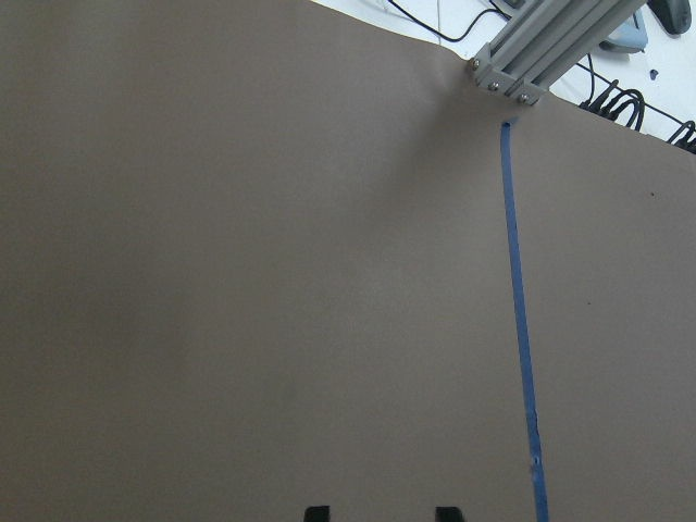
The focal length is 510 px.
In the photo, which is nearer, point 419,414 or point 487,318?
point 419,414

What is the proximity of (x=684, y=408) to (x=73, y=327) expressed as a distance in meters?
0.456

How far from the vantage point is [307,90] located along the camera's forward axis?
373 mm

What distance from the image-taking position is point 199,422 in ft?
0.866

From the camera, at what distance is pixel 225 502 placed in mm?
255

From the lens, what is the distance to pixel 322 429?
28.9 centimetres

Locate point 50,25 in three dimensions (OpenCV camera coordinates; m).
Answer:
(-0.184, -0.147, 0.310)

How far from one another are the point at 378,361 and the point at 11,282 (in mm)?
206

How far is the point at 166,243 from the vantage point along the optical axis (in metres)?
0.291

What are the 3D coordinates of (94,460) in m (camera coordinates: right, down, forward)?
(-0.121, 0.093, 0.239)

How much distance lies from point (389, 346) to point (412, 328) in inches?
0.87

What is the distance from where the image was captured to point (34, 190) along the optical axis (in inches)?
10.71

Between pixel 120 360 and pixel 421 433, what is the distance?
179 mm

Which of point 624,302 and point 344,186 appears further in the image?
point 624,302

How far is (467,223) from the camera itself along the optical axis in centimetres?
39.1

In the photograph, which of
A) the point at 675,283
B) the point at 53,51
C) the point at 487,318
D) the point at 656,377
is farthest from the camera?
the point at 675,283

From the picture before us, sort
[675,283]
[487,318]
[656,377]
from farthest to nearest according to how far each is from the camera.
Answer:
[675,283] → [656,377] → [487,318]

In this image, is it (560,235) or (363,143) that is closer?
(363,143)

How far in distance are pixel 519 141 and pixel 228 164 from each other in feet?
0.869

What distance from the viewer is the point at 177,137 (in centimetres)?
31.8

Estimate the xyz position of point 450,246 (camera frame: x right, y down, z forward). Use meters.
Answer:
(0.076, -0.013, 0.377)

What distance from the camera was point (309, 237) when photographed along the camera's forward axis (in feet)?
1.085

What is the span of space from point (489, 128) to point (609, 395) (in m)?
0.238
